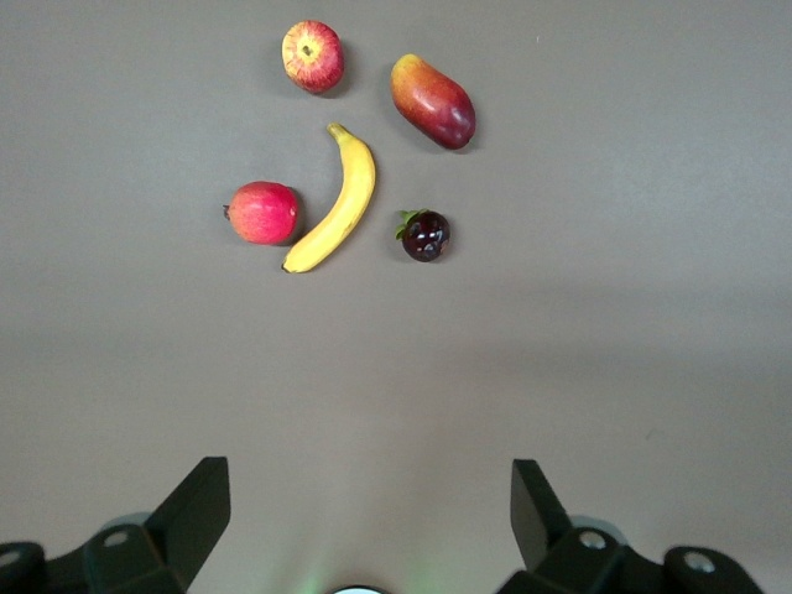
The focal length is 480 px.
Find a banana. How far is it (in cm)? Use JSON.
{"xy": [340, 204], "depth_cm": 57.6}
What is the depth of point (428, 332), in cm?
63.2
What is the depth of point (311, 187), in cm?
60.9
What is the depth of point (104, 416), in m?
0.67
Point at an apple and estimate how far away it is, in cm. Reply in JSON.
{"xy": [311, 56], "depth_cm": 52.4}
